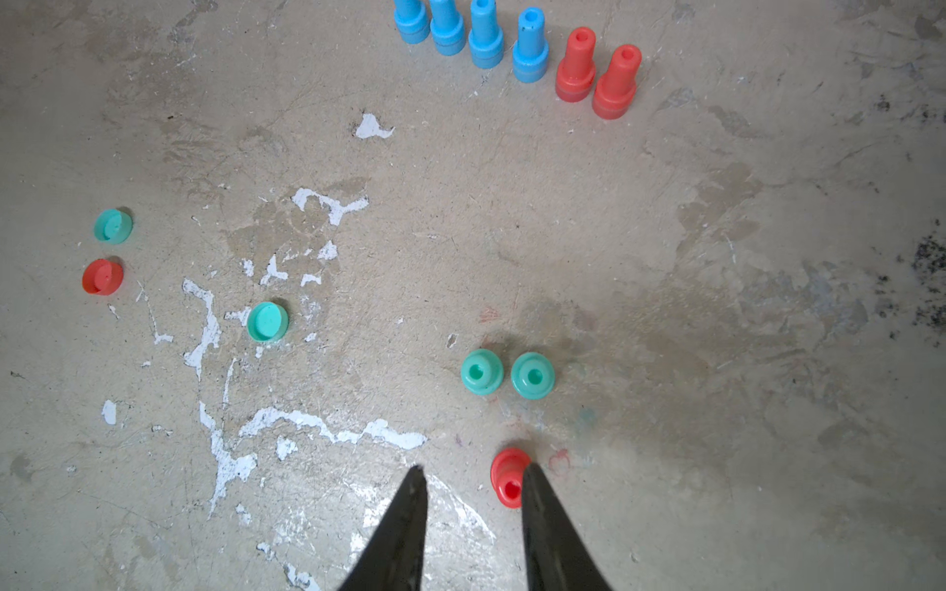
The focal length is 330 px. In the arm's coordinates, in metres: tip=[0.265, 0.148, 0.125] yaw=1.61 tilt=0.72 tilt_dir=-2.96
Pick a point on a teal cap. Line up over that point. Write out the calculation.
Teal cap: pixel (533, 374)
Spot straight below the gripper: (495, 430)
Offset right in the image ≈ 0.022 m
Offset up in the image ≈ 0.031 m
Image right, in the arm's axes = (cos(yaw), sin(yaw)) = (cos(1.61), sin(1.61)) = (-0.039, 0.999)
Image up, in the arm's axes = (-sin(yaw), cos(yaw)) = (-0.999, -0.039)
Move = offset right · image right + offset up · image up = 0.022 · (-0.039, 0.999) + 0.031 · (-0.999, -0.039) = (-0.032, 0.021) m
Goal = tip + move = (0.265, 0.148) + (-0.032, 0.021) = (0.233, 0.169) m
Length of the move = √((-0.032)² + 0.021²) = 0.038 m
Lined up before moving (within 0.02 m)? 0.038 ≥ 0.02, so no
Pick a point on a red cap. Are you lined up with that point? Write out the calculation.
Red cap: pixel (616, 89)
Spot straight below the gripper: (495, 430)
Offset right in the image ≈ 0.081 m
Offset up in the image ≈ 0.201 m
Image right, in the arm's axes = (cos(yaw), sin(yaw)) = (cos(1.61), sin(1.61)) = (-0.039, 0.999)
Image up, in the arm's axes = (-sin(yaw), cos(yaw)) = (-0.999, -0.039)
Move = offset right · image right + offset up · image up = 0.081 · (-0.039, 0.999) + 0.201 · (-0.999, -0.039) = (-0.204, 0.073) m
Goal = tip + move = (0.265, 0.148) + (-0.204, 0.073) = (0.061, 0.221) m
Length of the move = √((-0.204)² + 0.073²) = 0.217 m
Lined up (within 0.02 m)? 0.217 ≥ 0.02, so no
